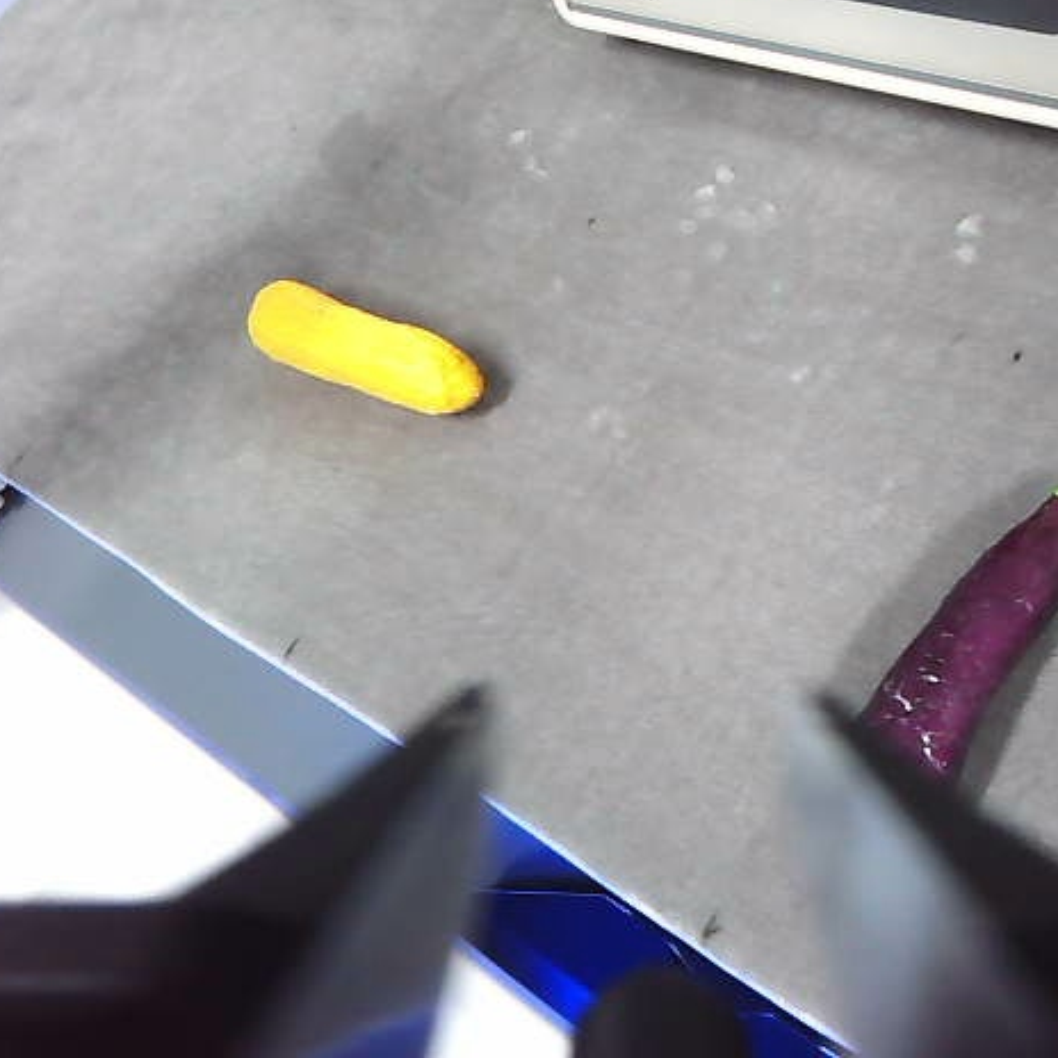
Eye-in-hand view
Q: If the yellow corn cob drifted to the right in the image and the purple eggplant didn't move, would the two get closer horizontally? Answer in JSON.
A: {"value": "yes"}
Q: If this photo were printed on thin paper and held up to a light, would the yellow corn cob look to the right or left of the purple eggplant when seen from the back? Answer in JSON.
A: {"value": "right"}
